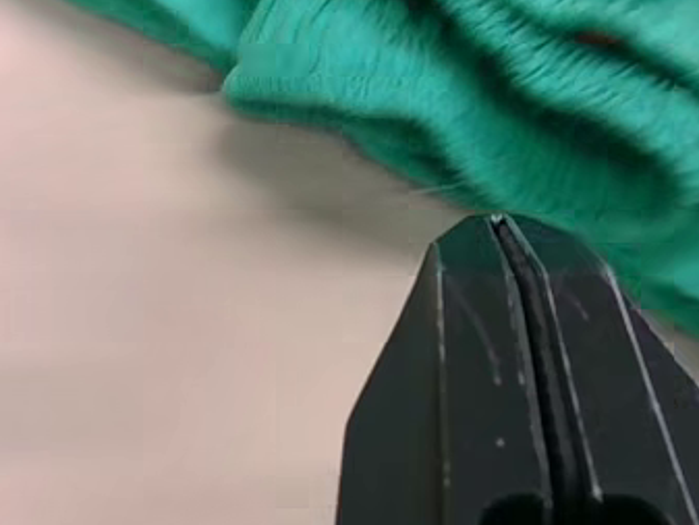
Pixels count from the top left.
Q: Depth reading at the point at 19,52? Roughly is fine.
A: 0.16 meters.
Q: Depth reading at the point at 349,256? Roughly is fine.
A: 0.16 meters.
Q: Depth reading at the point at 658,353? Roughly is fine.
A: 0.07 meters.
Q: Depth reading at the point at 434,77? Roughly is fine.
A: 0.15 meters.
